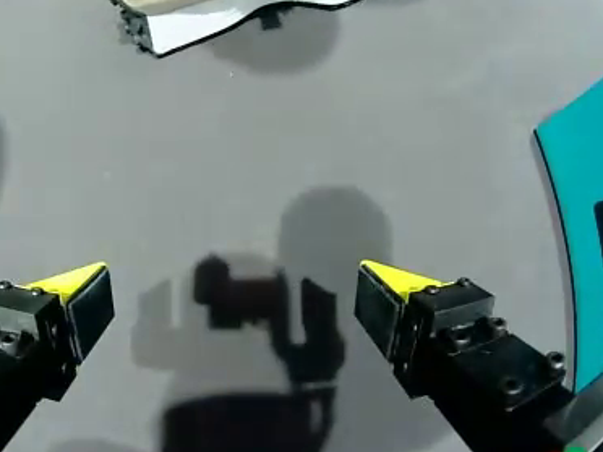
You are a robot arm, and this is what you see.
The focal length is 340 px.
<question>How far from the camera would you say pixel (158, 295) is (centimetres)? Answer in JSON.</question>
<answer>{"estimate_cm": 21}</answer>
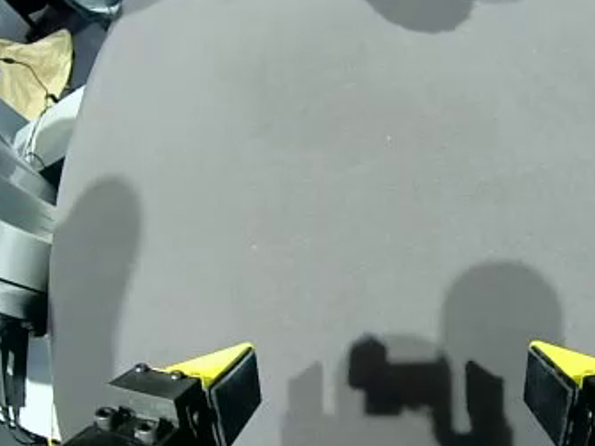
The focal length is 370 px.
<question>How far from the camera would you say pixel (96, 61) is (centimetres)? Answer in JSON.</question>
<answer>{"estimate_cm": 44}</answer>
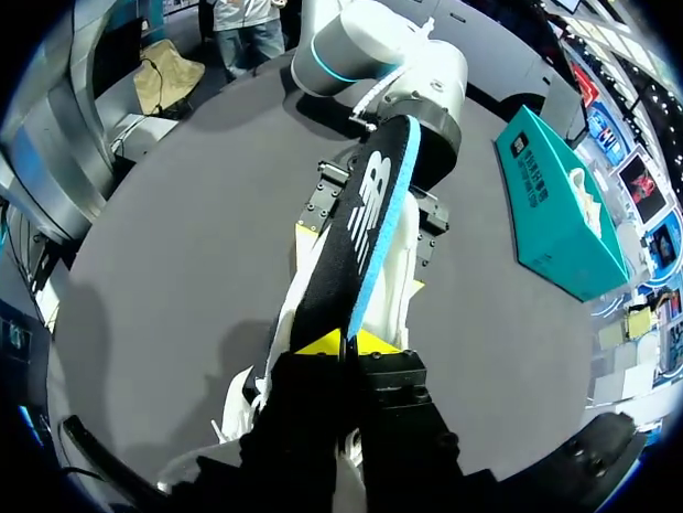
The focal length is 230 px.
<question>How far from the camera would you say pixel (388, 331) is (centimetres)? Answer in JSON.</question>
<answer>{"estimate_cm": 13}</answer>
